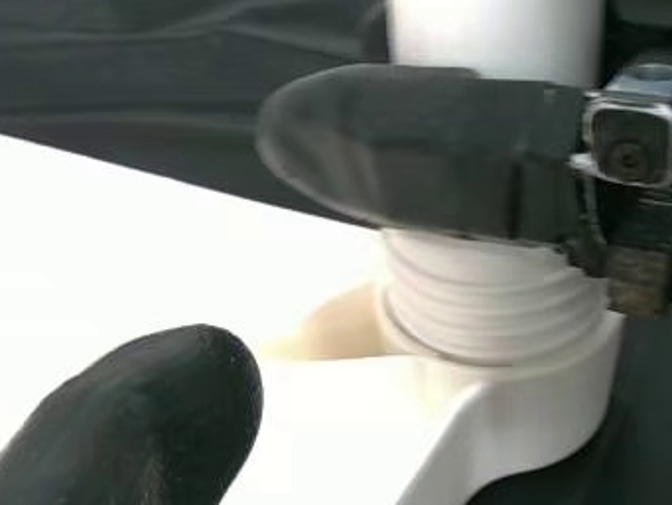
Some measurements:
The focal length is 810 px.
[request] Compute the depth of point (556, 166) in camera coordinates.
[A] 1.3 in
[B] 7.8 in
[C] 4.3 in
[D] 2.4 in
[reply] C
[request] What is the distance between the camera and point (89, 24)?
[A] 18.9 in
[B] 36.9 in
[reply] A
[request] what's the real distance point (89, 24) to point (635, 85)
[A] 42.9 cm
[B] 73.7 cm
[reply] A
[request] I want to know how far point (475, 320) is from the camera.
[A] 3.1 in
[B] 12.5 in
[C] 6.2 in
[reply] C
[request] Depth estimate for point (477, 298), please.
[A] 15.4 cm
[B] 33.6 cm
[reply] A
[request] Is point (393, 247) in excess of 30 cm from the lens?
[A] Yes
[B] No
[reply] B
